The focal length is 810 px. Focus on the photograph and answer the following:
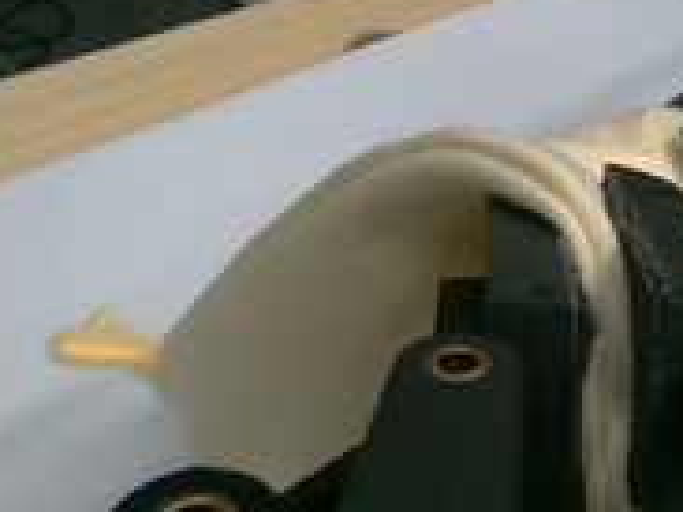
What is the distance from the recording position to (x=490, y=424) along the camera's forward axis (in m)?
0.064

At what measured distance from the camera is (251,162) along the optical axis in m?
0.392

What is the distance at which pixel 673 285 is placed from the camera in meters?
0.078

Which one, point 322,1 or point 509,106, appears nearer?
point 509,106

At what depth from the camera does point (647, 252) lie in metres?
0.084

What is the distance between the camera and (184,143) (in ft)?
1.300

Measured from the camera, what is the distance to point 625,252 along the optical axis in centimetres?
8.8

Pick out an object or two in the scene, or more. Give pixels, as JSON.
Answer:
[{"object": "cloth", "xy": [330, 278]}]

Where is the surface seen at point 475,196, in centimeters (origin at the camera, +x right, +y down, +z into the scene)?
(2.0, -0.9, 11.7)

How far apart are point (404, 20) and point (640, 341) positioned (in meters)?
0.466

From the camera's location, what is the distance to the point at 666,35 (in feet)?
1.637

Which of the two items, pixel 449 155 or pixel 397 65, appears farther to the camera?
pixel 397 65

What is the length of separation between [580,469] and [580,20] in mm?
474

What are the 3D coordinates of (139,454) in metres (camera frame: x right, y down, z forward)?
(-0.062, 0.063, 0.286)

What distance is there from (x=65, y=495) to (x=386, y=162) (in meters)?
0.196

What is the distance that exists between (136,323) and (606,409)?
260mm

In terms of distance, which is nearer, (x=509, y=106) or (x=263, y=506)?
(x=263, y=506)

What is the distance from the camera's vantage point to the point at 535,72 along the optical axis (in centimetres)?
45.9
